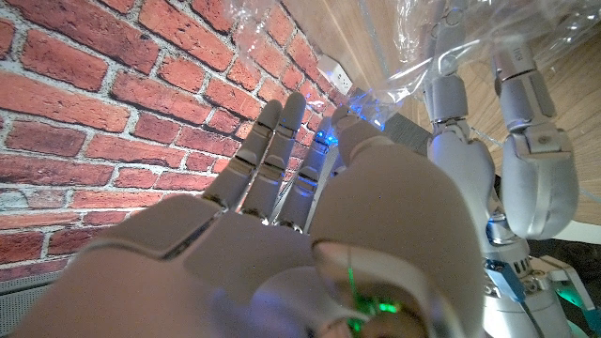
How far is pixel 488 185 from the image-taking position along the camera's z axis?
0.542 ft

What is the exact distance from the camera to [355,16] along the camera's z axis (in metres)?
0.339

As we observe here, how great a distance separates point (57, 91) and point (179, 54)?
197 mm

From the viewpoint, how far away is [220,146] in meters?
0.632

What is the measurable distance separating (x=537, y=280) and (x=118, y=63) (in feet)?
1.997

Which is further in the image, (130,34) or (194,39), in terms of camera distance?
(194,39)

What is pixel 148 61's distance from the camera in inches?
15.47

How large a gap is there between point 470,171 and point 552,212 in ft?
0.156

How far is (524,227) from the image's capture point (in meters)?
0.142

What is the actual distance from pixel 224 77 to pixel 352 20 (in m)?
0.319

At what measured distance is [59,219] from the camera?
47.3 cm

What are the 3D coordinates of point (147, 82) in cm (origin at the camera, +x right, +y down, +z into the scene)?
(-30.6, -17.1, 40.9)

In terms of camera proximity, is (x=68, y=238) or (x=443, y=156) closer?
(x=443, y=156)

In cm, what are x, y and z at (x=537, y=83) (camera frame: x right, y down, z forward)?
(13.7, -5.1, 12.3)

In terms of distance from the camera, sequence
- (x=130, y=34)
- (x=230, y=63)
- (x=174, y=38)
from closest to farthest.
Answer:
(x=130, y=34) → (x=174, y=38) → (x=230, y=63)

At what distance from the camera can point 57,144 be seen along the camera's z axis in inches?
14.95

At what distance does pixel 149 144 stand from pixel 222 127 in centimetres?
17.5

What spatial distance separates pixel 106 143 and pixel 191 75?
214 millimetres

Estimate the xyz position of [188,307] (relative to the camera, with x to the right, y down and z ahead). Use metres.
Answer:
(-0.027, 0.029, 0.049)

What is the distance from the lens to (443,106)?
0.163m

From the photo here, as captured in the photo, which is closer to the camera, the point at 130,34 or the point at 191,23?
the point at 130,34

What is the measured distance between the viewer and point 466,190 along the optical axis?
16.3 cm

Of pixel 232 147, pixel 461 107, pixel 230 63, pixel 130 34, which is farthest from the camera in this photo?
pixel 232 147
